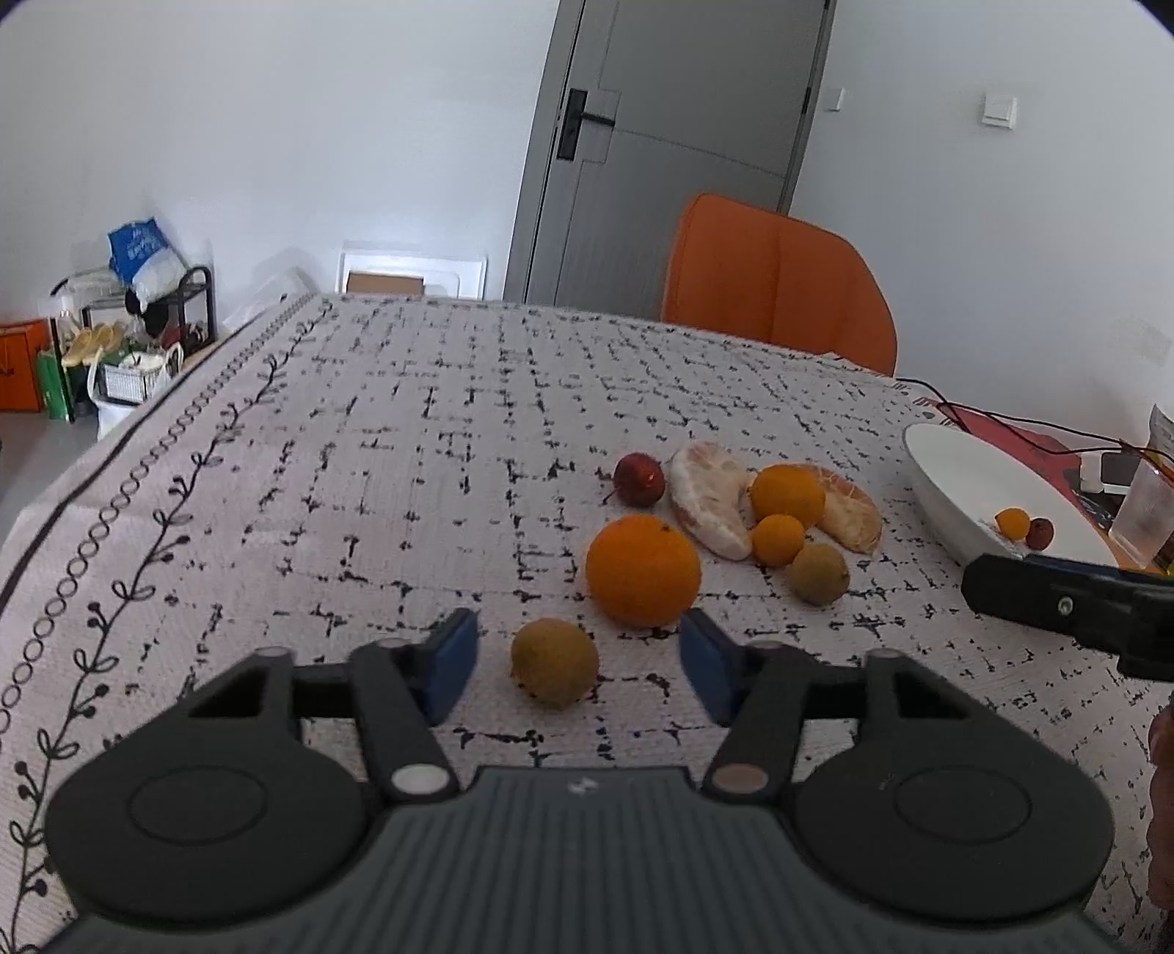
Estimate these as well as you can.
the white plate range from camera: 0.35 m
the yellow-green round fruit near <552, 654> range from camera: 0.16 m
the red fruit near <637, 478> range from camera: 0.25 m
line length the white plate near <963, 478> to the yellow-green round fruit near <552, 654>: 0.37 m
